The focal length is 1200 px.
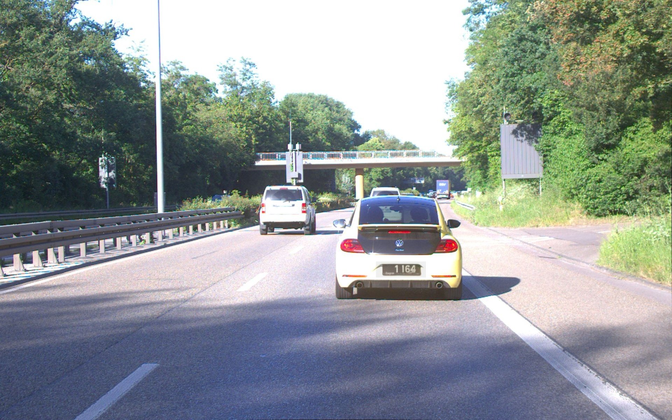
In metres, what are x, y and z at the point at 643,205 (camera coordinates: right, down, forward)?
(11.21, -0.01, 43.44)

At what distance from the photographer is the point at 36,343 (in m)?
12.2

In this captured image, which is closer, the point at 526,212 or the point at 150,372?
the point at 150,372

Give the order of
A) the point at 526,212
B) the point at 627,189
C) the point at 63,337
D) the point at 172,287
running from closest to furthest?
the point at 63,337, the point at 172,287, the point at 627,189, the point at 526,212

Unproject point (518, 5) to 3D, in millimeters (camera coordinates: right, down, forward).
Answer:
(9490, -10188, 61498)

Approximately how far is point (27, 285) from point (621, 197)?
93.0ft

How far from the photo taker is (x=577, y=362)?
436 inches

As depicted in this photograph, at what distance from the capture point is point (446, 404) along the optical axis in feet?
28.9

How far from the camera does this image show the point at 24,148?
74832mm

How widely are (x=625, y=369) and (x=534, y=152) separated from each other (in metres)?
51.1

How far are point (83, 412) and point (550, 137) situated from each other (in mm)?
54199

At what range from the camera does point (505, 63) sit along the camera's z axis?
184 feet

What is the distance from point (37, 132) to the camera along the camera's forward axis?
77557mm

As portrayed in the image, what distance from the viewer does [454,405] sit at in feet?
29.1

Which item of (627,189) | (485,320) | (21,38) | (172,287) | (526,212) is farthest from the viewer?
(21,38)

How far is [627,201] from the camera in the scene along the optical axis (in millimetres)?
43535

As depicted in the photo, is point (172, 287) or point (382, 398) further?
point (172, 287)

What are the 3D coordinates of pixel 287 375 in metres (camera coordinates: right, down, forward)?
(-0.39, 1.43, 10.13)

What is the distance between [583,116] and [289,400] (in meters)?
41.8

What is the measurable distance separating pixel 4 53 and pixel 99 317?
59454 mm

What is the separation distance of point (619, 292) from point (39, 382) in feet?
37.7

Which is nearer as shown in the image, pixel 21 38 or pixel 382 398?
pixel 382 398

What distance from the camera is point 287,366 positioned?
1077cm
